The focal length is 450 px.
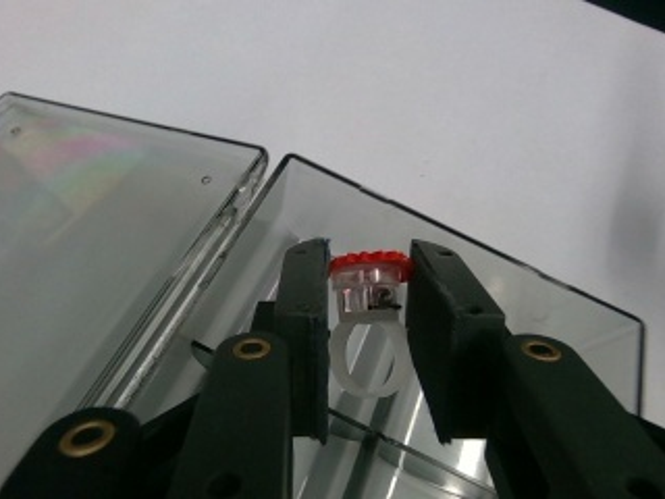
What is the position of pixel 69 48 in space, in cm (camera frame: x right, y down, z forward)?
(-12.1, -9.3, 20.6)

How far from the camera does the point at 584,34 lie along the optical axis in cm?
29.1

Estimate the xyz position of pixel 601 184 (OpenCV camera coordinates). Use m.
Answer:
(0.137, -0.033, 0.230)

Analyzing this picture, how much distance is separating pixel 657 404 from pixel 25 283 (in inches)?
9.46

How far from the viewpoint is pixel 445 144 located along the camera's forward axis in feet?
0.731

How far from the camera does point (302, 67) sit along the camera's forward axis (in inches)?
9.02

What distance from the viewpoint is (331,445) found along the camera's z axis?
0.476ft

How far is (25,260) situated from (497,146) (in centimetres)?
21.2

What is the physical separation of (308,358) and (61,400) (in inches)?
4.21

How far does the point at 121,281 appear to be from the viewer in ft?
0.522

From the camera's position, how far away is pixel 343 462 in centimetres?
14.4

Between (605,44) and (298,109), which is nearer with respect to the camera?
(298,109)

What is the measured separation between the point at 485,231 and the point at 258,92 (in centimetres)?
12.4

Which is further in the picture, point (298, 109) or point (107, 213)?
point (298, 109)

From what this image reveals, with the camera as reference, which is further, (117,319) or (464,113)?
(464,113)

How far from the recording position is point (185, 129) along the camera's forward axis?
0.198 meters

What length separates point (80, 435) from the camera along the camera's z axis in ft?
0.184
